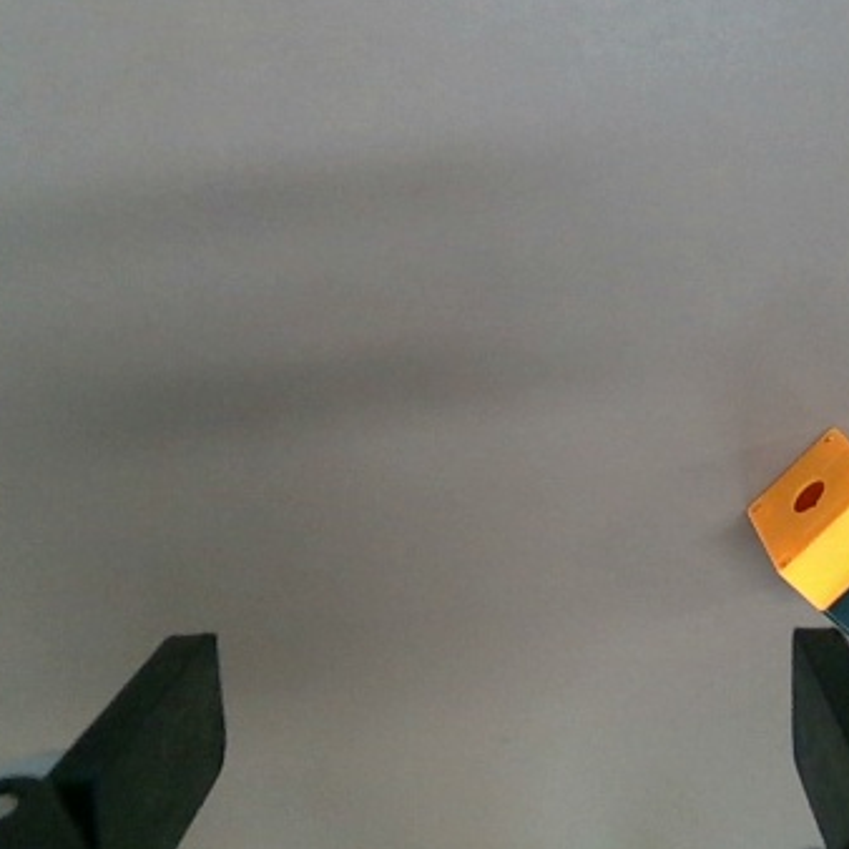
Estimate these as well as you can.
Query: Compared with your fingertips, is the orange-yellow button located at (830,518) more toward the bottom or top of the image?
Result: The orange-yellow button located at (830,518) is closer to the top edge than the fingertips.
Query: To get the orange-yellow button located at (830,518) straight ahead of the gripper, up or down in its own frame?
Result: The gripper should go down.
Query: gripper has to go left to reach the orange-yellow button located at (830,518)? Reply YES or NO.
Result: NO.
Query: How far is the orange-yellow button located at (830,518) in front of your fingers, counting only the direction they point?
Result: Something like 31.9 centimetres.
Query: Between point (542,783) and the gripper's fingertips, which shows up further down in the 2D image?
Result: In the 2D image, point (542,783) appears further down.
